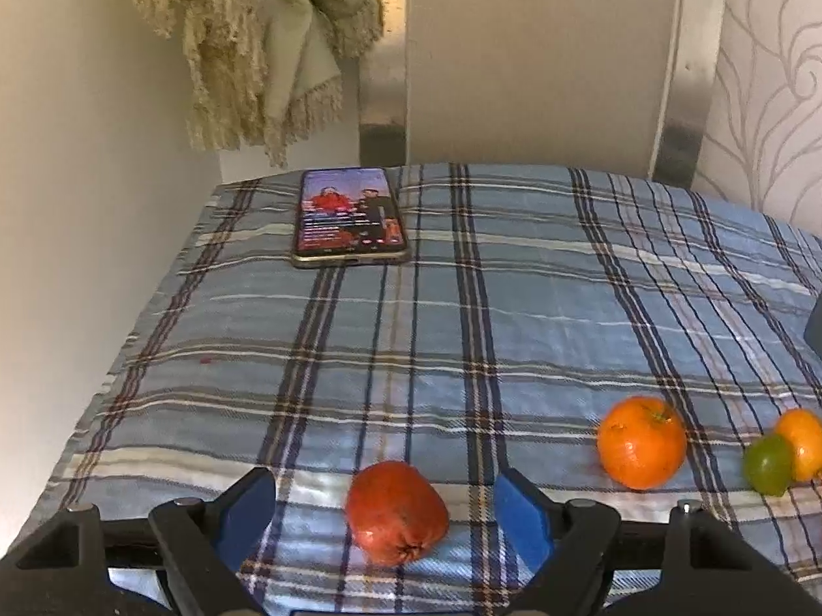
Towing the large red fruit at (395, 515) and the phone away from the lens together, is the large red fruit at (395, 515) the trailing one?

yes

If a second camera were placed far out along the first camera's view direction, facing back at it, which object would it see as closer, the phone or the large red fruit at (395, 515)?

the phone

